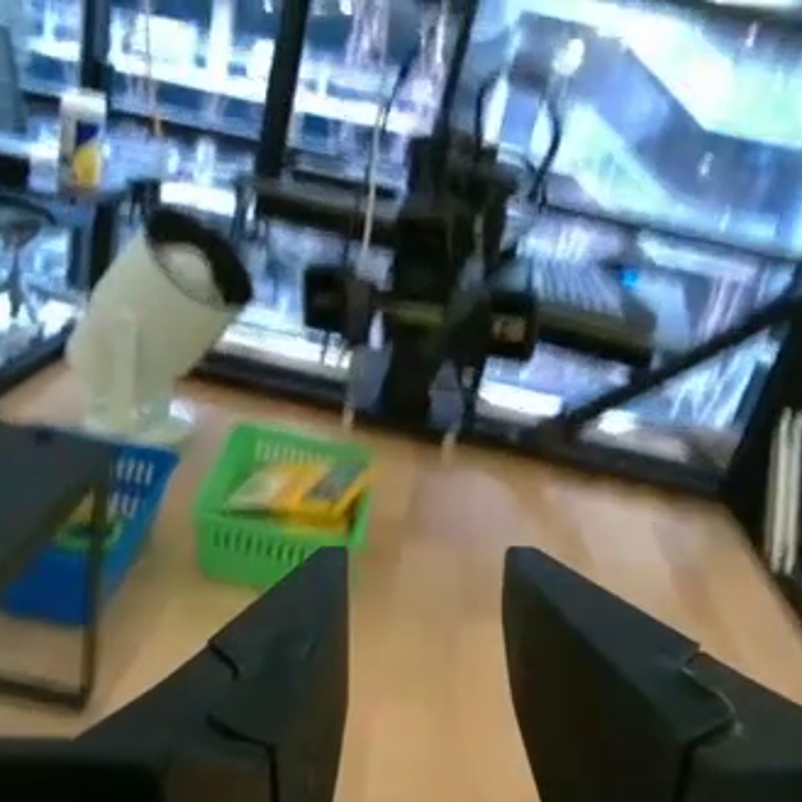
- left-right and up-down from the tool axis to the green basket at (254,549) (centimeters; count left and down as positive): [+7.4, +18.5]
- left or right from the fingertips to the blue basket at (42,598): left
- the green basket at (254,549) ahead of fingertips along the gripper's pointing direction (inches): 14.4
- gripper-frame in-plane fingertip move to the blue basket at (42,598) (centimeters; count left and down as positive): [+18.7, +18.0]
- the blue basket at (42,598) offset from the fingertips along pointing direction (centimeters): 29.6
